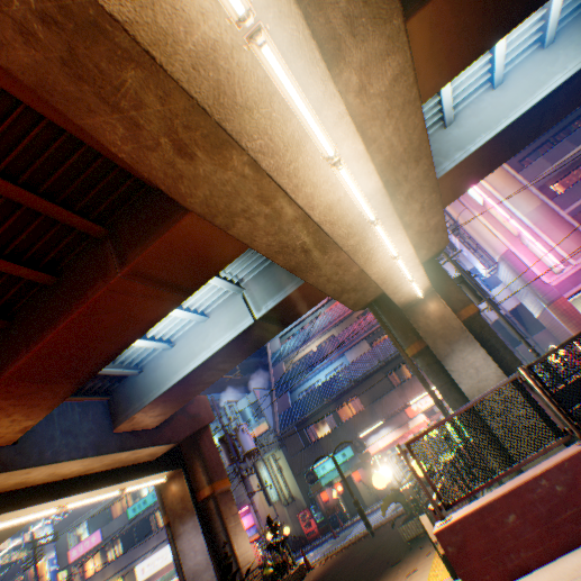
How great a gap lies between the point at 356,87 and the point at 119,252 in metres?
5.89

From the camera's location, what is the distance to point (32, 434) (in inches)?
464

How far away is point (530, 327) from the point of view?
102ft

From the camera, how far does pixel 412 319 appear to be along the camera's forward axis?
1429 cm

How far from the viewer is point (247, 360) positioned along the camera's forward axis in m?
60.6

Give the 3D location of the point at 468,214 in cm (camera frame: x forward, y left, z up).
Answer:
(2707, -1386, 601)

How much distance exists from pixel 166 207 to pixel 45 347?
171 inches

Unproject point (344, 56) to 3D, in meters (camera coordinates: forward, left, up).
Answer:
(5.06, -0.80, 3.44)

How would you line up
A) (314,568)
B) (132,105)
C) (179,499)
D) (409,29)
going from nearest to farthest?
1. (132,105)
2. (409,29)
3. (314,568)
4. (179,499)

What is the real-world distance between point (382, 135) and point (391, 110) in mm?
507

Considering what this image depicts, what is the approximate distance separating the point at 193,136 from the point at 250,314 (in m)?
8.02

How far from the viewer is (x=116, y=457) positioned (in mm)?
14156

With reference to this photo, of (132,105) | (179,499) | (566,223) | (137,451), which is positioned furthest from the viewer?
(566,223)

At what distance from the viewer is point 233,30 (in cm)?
358

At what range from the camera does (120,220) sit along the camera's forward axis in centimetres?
827

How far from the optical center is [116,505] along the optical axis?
122ft

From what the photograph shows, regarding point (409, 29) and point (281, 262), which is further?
point (281, 262)

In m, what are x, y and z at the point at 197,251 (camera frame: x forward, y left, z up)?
(8.27, 2.11, 0.92)

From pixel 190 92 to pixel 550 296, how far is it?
27090mm

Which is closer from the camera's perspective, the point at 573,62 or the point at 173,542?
the point at 573,62

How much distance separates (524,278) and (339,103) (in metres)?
25.2

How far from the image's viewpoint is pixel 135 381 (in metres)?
14.3
